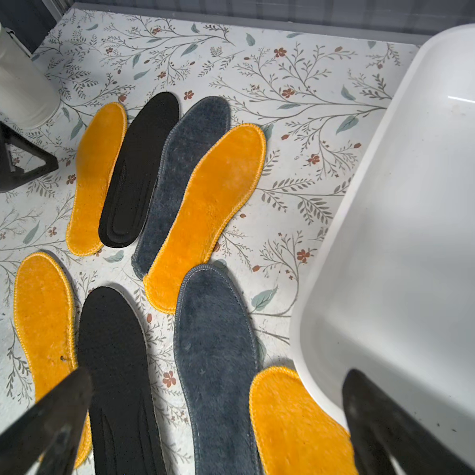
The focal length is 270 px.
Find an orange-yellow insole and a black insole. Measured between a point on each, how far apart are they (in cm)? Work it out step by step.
Orange-yellow insole: at (226, 173), depth: about 32.5 cm
Black insole: at (136, 167), depth: about 36.9 cm
Gap across the image: about 12.4 cm
Depth gap = 36.9 - 32.5 = 4.4 cm
Distance = sqrt(gap across the image^2 + depth gap^2) = sqrt(12.4^2 + 4.4^2) = 13.2 cm
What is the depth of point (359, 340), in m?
0.240
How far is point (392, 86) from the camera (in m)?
0.328
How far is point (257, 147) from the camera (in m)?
0.332
